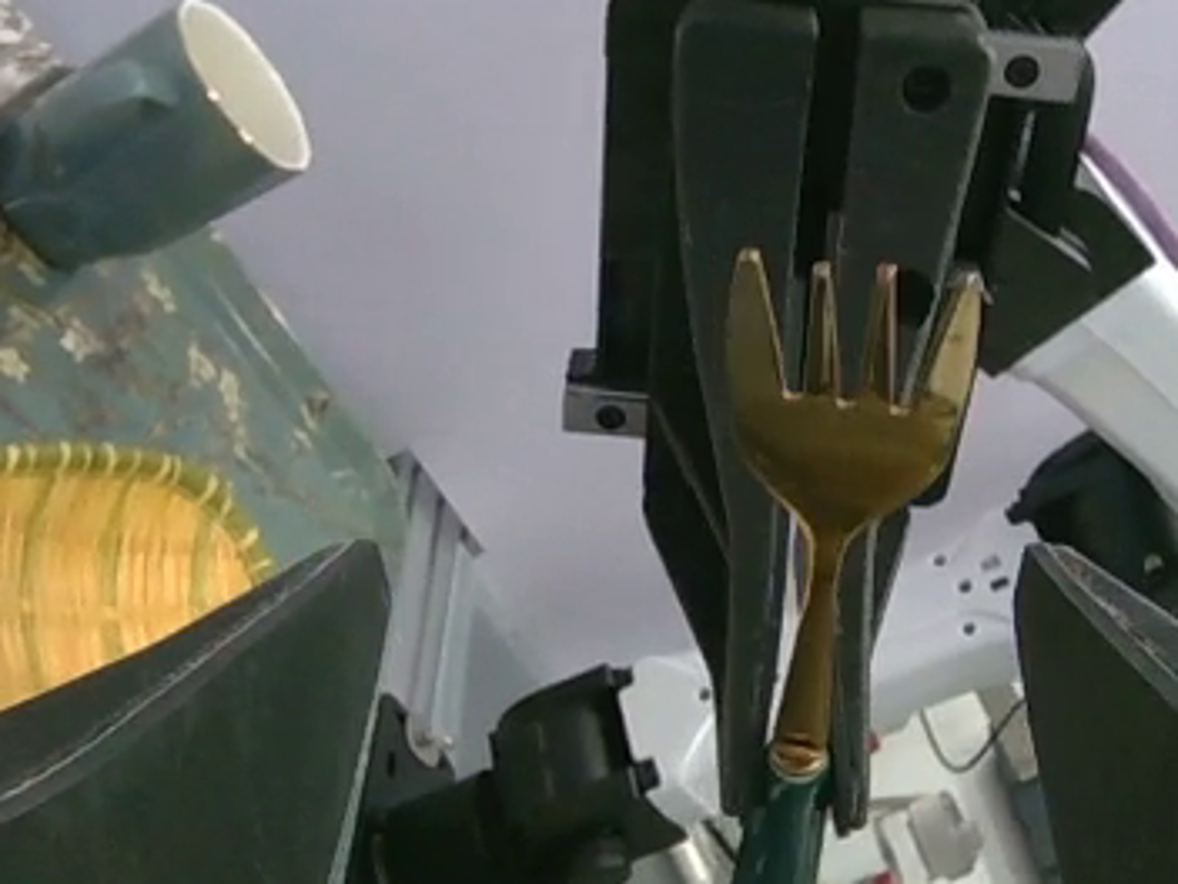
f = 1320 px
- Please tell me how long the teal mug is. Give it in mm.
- 128mm.
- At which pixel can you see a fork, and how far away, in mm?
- (x=845, y=426), 180mm
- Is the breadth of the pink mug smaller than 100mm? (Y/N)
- I can't answer that: there isn't a pink mug in the photo.
